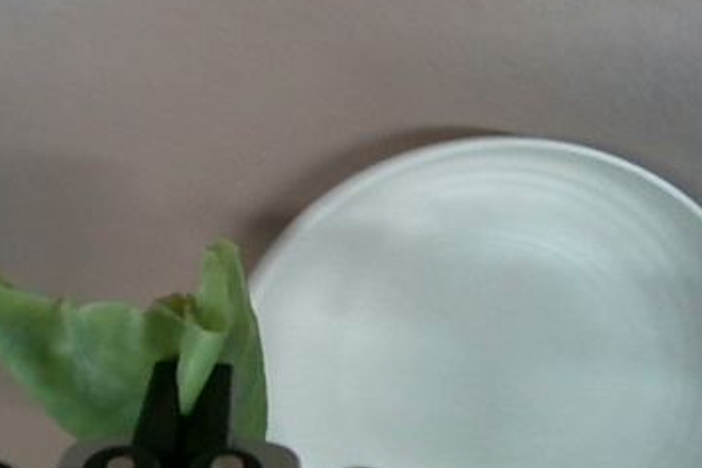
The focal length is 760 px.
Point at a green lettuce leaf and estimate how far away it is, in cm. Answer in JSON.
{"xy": [85, 352], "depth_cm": 16.3}
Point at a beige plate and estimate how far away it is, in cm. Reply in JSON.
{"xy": [529, 352], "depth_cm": 28.7}
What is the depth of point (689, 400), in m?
0.280
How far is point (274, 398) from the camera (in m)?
0.293
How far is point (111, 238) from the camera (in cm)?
30.1
